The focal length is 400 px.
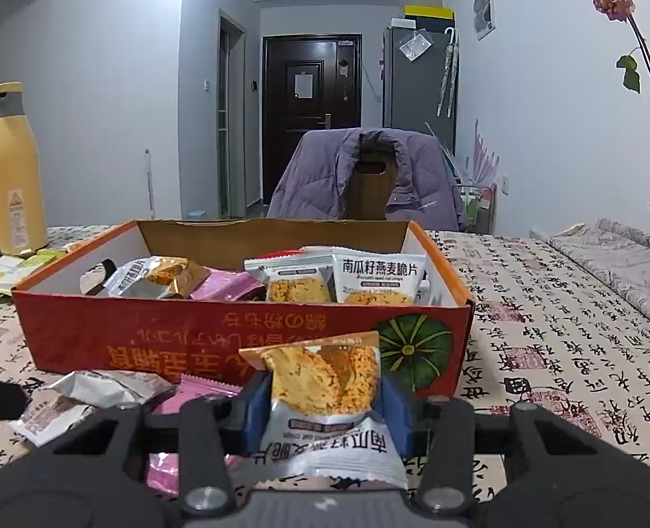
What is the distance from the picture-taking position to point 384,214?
1212 mm

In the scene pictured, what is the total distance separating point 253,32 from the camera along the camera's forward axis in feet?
13.34

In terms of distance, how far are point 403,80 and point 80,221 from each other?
2.78m

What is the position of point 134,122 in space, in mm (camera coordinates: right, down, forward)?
(-1387, -1049, 2591)

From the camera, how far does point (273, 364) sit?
0.14 m

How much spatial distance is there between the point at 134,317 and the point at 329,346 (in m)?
0.15

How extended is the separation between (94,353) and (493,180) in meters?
2.10

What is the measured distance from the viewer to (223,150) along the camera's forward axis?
376.2cm

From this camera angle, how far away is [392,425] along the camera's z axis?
0.11 meters

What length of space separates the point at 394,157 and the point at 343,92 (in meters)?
3.71

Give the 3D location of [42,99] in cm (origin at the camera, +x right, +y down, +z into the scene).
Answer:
(-233.4, -139.9, 253.6)

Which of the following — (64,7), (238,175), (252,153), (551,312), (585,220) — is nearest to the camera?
(551,312)

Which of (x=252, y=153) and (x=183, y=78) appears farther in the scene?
(x=252, y=153)

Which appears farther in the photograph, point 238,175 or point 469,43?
point 238,175

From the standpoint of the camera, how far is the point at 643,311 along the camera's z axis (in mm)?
363

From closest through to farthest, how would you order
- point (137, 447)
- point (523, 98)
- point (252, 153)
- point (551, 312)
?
point (137, 447), point (551, 312), point (523, 98), point (252, 153)

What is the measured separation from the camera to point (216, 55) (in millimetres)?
3170

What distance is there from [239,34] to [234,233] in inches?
161.71

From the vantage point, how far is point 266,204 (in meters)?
4.94

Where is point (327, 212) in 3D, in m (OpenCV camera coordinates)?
(0.007, -0.155, 1.224)

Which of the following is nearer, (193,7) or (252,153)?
(193,7)

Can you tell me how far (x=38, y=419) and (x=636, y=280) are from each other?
0.68 m

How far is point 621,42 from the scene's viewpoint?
2.434 feet
